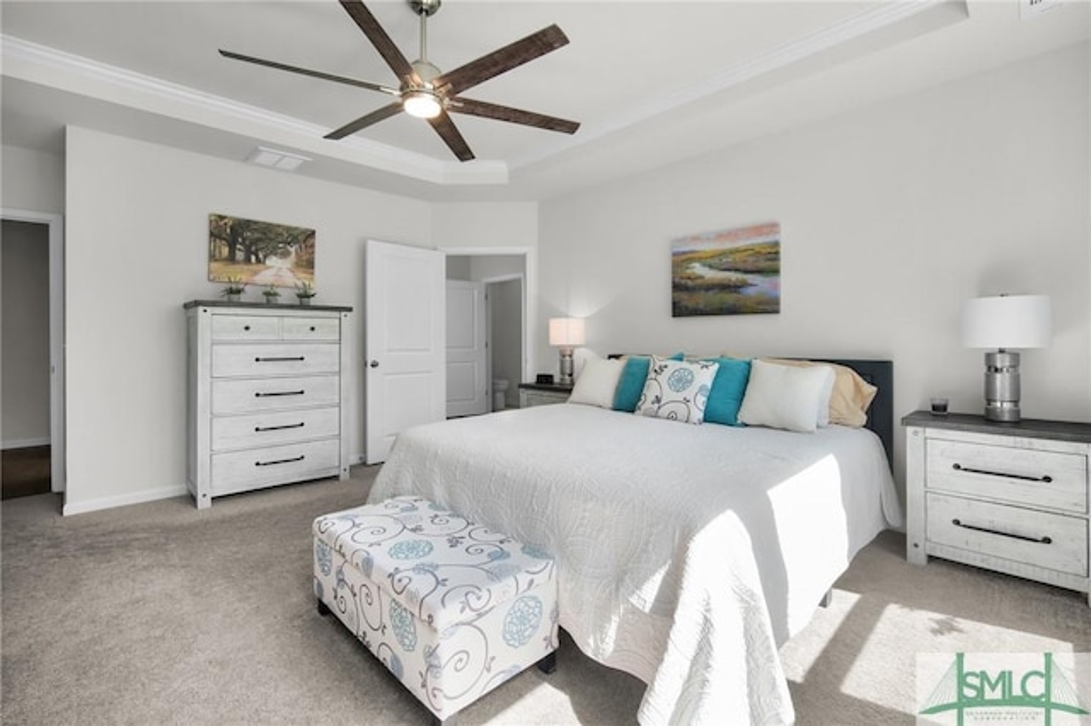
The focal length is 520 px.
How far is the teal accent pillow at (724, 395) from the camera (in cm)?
284.2
